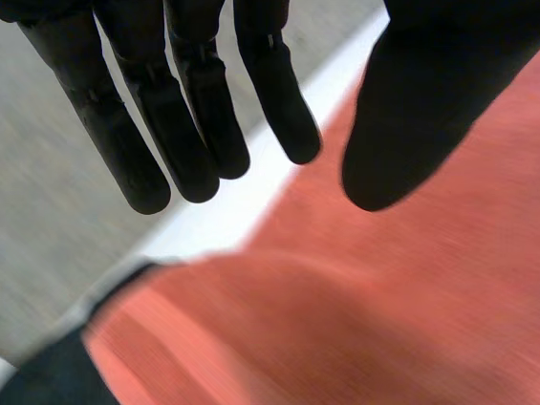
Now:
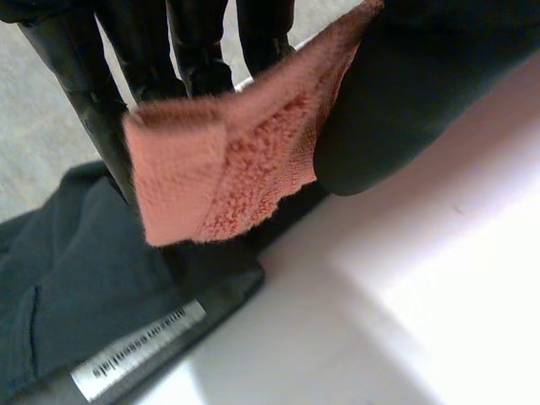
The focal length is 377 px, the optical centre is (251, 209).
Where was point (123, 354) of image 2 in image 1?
out of view
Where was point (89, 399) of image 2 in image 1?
out of view
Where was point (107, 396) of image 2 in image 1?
out of view
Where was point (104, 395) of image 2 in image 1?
out of view
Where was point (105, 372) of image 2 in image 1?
out of view
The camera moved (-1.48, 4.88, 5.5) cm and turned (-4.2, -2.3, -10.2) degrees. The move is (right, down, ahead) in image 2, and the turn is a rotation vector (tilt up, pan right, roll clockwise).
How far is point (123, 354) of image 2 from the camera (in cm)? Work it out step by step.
Same point in image 1: out of view, so can't triangulate
Depth ≈ 19.5 cm
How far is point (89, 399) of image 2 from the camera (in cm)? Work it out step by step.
Same point in image 1: out of view, so can't triangulate
Depth ≈ 18.4 cm
